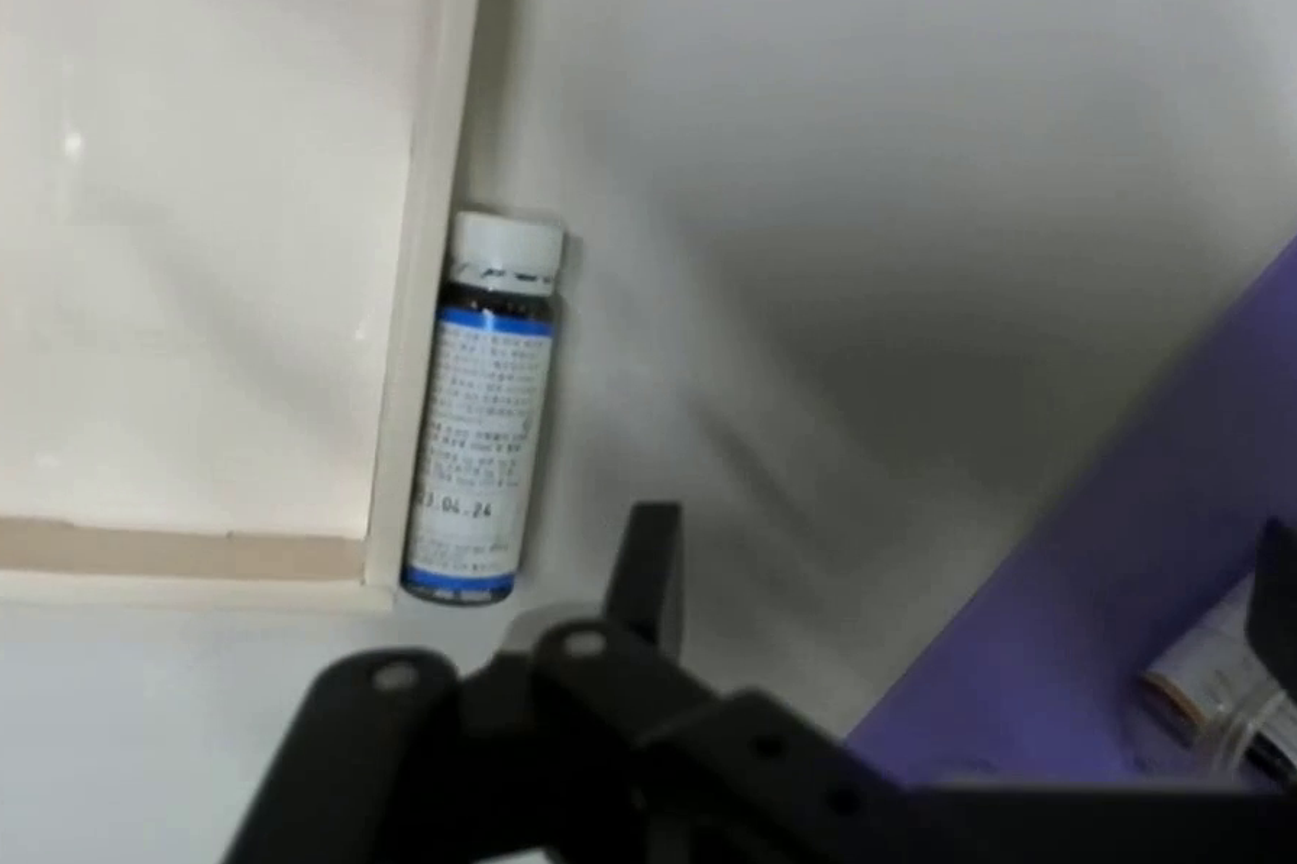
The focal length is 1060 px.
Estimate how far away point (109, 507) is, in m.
0.21
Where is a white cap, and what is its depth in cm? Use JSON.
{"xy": [501, 251], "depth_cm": 21.1}
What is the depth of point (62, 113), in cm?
19.7
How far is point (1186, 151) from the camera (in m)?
0.28
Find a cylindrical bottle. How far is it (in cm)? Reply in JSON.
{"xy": [495, 330], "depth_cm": 21.1}
